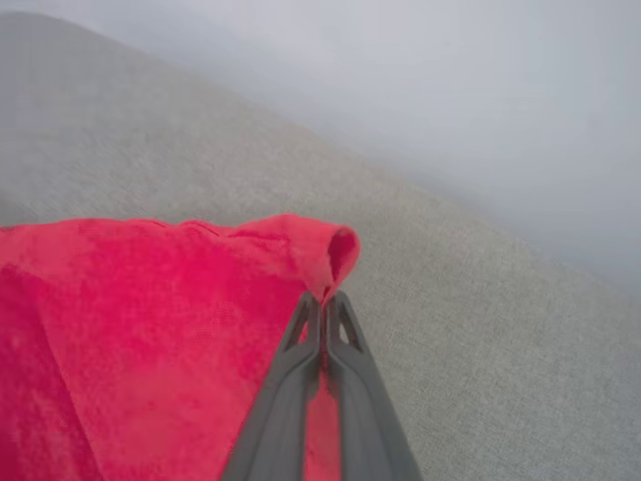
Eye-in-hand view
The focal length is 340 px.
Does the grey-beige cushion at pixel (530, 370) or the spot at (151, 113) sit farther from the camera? the spot at (151, 113)
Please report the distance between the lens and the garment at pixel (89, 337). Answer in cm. around 23.0 cm
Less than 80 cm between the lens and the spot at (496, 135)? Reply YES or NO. YES
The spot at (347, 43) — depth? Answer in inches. around 13.9 in
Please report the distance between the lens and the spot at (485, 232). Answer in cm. around 29.0 cm
